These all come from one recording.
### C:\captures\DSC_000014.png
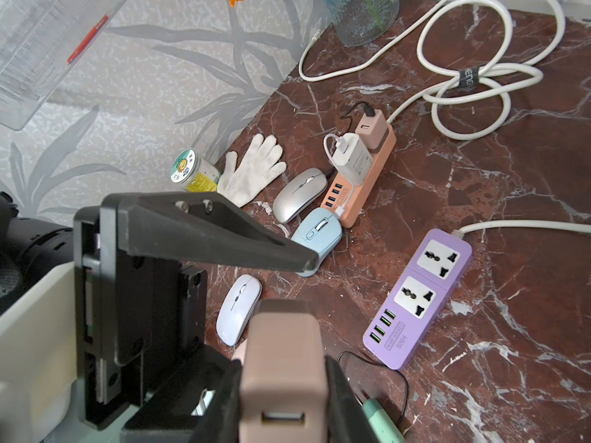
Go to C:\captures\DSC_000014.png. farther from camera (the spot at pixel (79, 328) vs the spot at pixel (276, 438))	spot at pixel (79, 328)
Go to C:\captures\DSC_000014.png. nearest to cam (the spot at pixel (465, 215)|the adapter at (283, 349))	adapter at (283, 349)
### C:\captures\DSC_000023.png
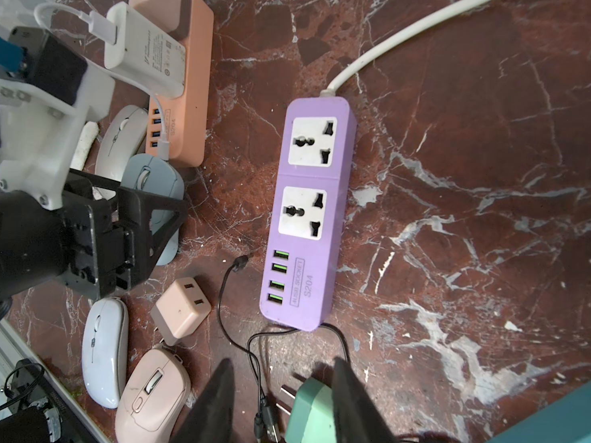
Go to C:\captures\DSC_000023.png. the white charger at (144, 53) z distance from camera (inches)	8.3
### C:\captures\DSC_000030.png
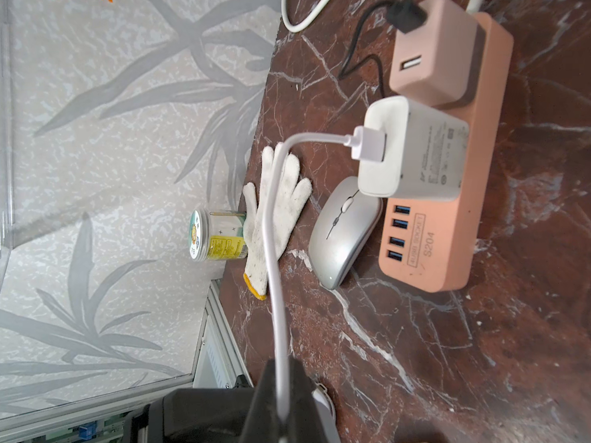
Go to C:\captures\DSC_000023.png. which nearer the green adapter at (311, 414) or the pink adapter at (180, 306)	green adapter
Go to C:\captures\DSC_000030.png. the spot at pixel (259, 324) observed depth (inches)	16.7
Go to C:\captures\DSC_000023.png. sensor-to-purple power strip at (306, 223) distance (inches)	7.8
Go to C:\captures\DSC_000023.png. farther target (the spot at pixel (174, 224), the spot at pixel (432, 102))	spot at pixel (174, 224)
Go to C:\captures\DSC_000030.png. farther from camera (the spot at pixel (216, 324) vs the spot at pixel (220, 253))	spot at pixel (216, 324)
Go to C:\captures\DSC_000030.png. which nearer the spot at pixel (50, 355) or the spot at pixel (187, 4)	spot at pixel (187, 4)
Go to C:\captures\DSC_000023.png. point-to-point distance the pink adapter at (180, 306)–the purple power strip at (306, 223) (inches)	5.5
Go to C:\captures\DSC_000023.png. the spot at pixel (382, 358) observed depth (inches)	8.1
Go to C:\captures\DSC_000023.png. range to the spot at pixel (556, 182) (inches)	6.9
